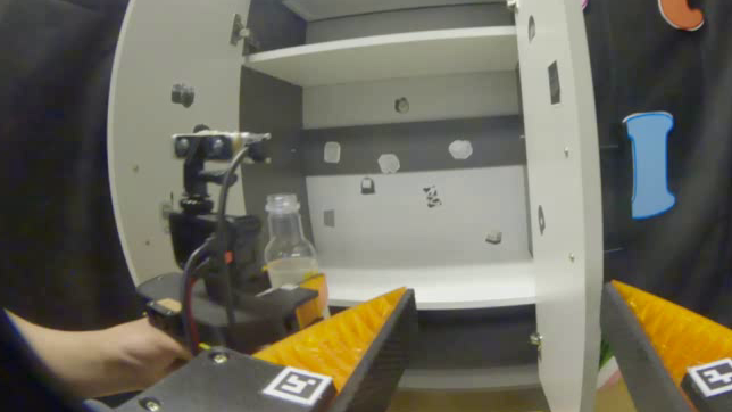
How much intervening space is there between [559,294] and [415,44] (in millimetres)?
454

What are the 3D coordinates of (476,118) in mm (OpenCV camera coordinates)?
(220, -198, 685)

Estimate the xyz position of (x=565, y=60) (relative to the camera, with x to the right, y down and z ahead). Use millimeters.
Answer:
(147, -125, 224)

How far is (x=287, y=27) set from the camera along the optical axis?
0.686 metres

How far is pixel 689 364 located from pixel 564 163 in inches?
9.51

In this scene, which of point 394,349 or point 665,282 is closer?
point 394,349

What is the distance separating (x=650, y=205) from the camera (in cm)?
68.5

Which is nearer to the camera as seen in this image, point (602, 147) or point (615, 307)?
point (615, 307)

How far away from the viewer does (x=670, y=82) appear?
1.981 feet

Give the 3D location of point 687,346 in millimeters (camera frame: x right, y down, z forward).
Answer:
(91, 59, 74)

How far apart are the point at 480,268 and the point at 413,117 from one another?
1.199 ft

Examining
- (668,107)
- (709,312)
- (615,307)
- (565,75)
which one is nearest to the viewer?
(615,307)

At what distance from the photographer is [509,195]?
69.6cm

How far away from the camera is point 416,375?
2.127 feet

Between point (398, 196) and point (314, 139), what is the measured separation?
233 mm

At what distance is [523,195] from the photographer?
68.8 centimetres

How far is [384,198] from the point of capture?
771mm

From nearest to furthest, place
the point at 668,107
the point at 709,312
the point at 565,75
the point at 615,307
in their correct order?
the point at 615,307 < the point at 565,75 < the point at 668,107 < the point at 709,312

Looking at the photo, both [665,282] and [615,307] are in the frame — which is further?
[665,282]

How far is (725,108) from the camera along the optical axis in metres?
0.551

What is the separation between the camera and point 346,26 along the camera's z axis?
0.745 meters

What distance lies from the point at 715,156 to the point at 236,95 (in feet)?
3.619

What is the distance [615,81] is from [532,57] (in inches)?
19.88
